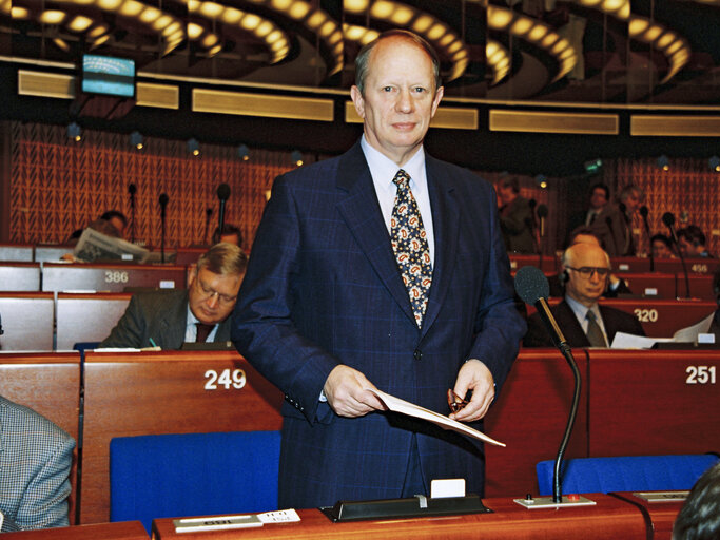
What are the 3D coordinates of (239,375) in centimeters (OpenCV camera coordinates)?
(-44, 39, 286)

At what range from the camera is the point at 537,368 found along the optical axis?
10.0 ft

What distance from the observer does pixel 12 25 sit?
11.6 metres

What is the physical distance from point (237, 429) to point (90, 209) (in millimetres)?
11752

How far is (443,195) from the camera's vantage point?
185 cm

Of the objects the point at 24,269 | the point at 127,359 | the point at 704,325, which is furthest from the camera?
the point at 24,269

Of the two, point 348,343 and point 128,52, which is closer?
point 348,343

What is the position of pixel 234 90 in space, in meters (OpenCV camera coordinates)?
(-2.16, -3.09, 13.47)

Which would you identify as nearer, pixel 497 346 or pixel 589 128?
pixel 497 346

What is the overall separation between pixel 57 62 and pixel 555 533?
488 inches

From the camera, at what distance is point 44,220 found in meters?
13.3

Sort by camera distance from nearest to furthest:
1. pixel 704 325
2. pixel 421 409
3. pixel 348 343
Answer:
pixel 421 409
pixel 348 343
pixel 704 325

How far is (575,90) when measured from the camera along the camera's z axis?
14.6 meters

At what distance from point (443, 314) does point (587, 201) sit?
14140mm

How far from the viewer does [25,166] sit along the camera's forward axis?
1306cm

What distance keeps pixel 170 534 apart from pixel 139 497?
2.78 feet

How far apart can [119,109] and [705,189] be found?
11106 millimetres

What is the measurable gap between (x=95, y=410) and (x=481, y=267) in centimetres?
149

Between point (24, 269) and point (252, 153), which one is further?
point (252, 153)

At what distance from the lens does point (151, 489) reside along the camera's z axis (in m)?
1.96

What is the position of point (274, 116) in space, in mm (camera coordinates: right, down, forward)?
(-1503, -2699, 13799)

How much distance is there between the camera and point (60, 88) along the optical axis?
12.3 meters

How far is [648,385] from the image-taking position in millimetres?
3081
